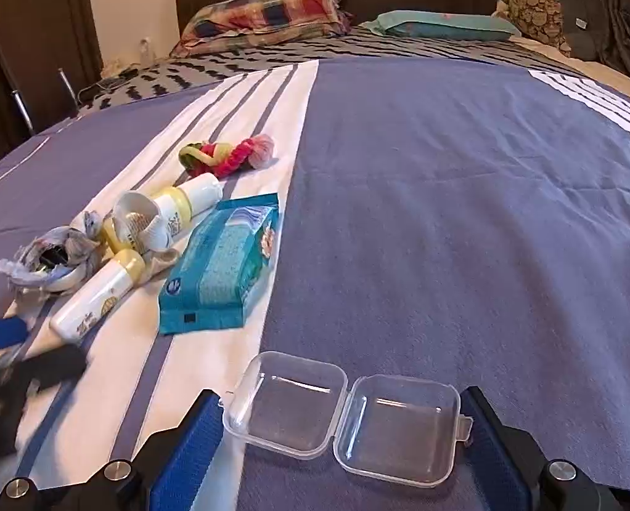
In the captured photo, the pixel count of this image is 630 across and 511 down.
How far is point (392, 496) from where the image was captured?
9.2 cm

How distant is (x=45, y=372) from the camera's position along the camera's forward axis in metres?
0.128

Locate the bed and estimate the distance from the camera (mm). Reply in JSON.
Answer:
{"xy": [522, 202], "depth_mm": 211}

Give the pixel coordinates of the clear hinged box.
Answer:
(343,423)

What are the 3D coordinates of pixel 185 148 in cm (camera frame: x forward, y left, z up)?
(28.3, 10.3, 8.7)

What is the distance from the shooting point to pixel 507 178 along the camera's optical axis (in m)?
0.242

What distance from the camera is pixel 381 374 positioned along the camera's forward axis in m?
0.128

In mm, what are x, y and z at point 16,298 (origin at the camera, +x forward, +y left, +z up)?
(210, 215, -23)

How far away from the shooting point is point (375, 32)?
4.044ft

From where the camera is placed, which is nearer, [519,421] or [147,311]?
[519,421]

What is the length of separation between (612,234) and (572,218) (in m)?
0.029

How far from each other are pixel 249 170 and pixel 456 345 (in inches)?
8.48

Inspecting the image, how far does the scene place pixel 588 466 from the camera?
83 millimetres

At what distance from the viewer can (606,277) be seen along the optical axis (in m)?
0.148

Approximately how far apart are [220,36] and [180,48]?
177 millimetres

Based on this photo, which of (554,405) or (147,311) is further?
(147,311)

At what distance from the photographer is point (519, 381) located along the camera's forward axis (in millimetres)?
114

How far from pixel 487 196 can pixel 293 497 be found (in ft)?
0.660

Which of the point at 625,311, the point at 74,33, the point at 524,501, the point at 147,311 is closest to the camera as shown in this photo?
the point at 524,501
